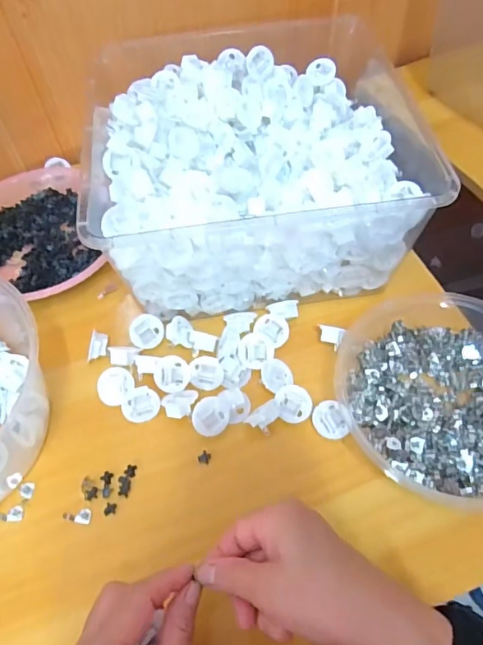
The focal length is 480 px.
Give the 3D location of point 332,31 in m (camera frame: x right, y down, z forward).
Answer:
(0.100, -0.321, 0.535)

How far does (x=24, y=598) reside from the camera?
0.360 metres

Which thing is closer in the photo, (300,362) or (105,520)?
(105,520)

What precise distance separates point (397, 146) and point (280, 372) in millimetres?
243

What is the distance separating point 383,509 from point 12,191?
1.728 feet

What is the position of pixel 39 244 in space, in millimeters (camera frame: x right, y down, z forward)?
(-229, -88, 549)

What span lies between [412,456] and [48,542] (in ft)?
0.975

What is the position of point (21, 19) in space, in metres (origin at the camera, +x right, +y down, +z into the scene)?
(-0.231, -0.318, 0.509)

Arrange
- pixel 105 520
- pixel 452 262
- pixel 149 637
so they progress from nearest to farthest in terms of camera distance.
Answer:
pixel 149 637 → pixel 105 520 → pixel 452 262

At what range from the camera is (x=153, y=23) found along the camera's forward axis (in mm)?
558

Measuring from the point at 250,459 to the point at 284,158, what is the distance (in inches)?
12.27

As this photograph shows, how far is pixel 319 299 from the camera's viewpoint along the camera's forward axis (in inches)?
19.74

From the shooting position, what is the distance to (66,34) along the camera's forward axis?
53.6 cm

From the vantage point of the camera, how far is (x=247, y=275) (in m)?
0.437

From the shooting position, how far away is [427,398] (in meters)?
0.424

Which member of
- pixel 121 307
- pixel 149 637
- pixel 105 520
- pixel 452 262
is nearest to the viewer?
pixel 149 637

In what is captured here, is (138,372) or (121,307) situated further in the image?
(121,307)

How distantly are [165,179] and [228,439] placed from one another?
0.250m

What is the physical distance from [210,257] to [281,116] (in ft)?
0.726

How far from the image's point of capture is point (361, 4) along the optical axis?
0.643 meters

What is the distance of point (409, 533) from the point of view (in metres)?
0.369

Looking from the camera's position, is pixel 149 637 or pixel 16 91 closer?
pixel 149 637

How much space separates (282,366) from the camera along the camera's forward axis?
44.2cm
